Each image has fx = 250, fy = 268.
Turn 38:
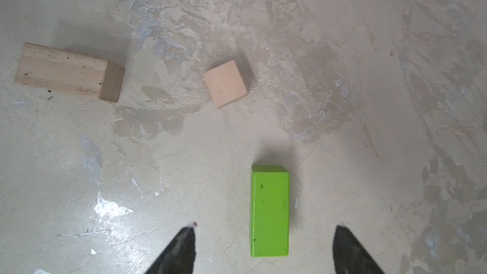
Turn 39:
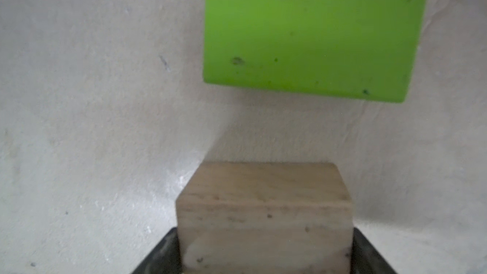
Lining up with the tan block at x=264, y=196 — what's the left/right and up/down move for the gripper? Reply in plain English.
The alignment correction needed for the tan block at x=264, y=196 in the gripper frame is 0.0 in right and 0.9 in up.

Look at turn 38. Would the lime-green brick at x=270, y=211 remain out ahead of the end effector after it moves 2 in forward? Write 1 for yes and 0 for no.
1

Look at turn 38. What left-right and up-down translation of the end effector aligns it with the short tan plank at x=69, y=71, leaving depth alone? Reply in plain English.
The lateral and vertical move bringing the gripper in line with the short tan plank at x=69, y=71 is 5.6 in left and 1.0 in up.

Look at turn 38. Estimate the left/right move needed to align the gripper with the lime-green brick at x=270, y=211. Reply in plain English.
The horizontal offset in the image from the tool tip to the lime-green brick at x=270, y=211 is 0.2 in right.

